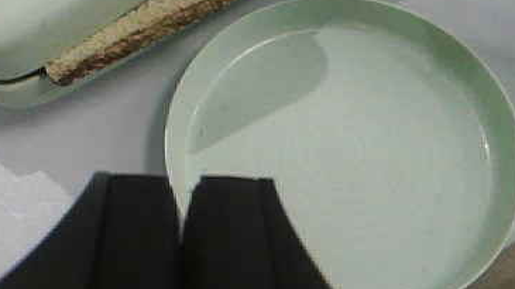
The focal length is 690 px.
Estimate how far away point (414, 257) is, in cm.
34.6
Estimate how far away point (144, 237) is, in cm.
9.8
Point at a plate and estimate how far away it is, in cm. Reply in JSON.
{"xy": [346, 99], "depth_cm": 39.3}
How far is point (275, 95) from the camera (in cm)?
39.8
